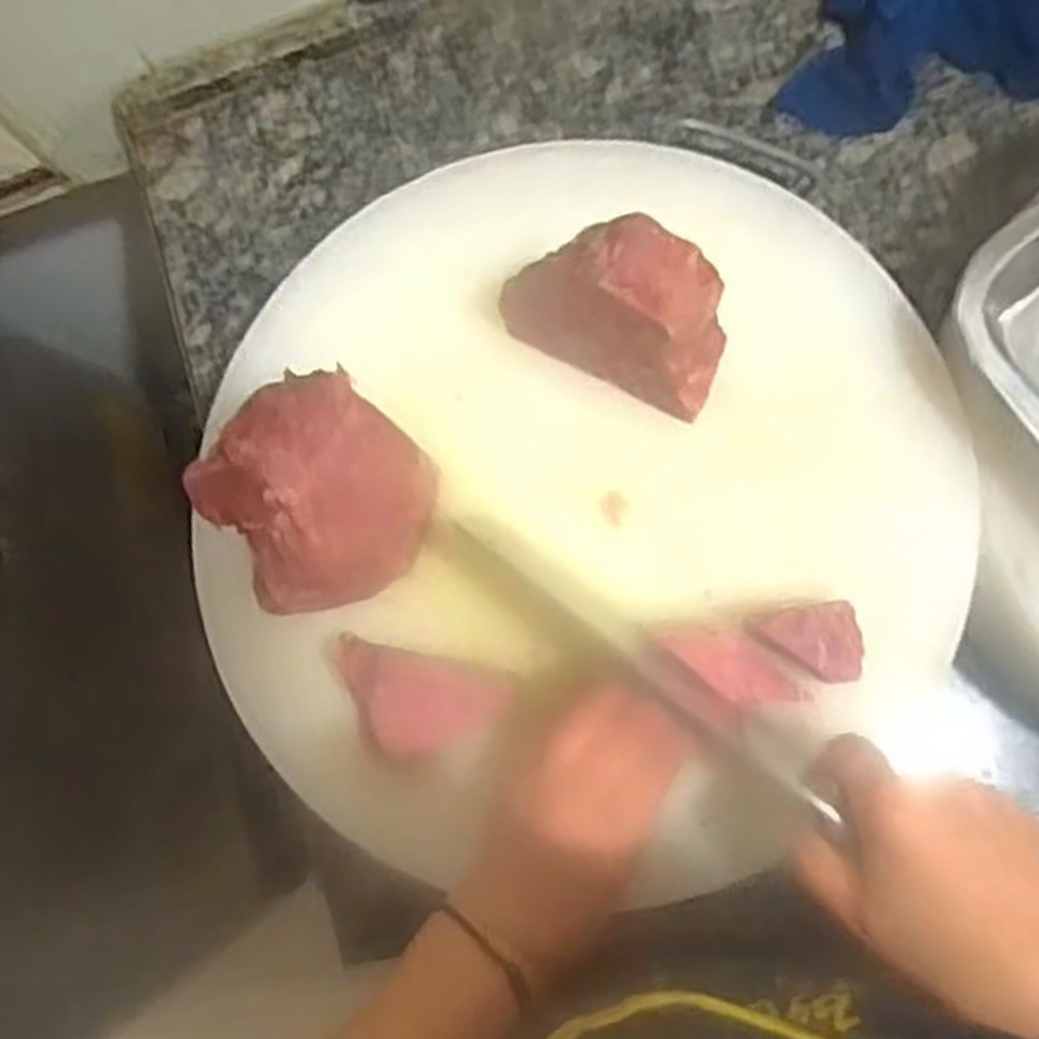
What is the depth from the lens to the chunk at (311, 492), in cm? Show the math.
Edge pixels: (250, 395), (384, 590)
Actual span parallel to the image plane ≈ 11.0 cm
Span in the image = √((384 − 250)² + (590 − 395)²) = 237 px
Focal length ≈ 1090 px
Distance from the camera = focal length × actual span ÷ span in the image = 1090 × 11.0 ÷ 237 = 50.6 cm
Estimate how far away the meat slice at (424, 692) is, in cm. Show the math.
Edge pixels: (332, 660), (513, 700)
Actual span parallel to the image plane ≈ 8.7 cm
Span in the image = √((513 − 332)² + (700 − 660)²) = 185 px
Distance from the camera = focal length × actual span ÷ span in the image = 1090 × 8.7 ÷ 185 = 51.3 cm
